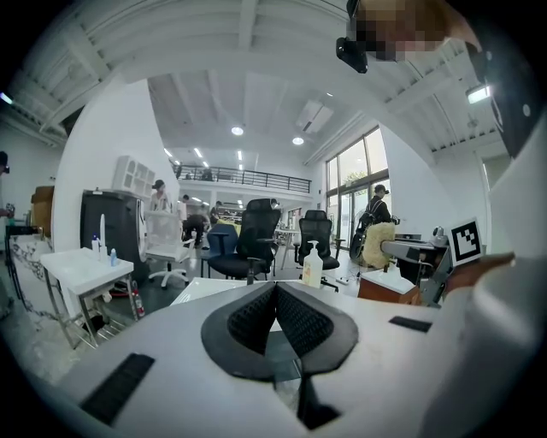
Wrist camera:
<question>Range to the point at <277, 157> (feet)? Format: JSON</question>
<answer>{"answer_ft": 22.2}</answer>
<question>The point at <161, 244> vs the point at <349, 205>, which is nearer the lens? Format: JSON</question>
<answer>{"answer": "point at <161, 244>"}</answer>
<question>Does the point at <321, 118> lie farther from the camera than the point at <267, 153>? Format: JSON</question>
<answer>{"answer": false}</answer>
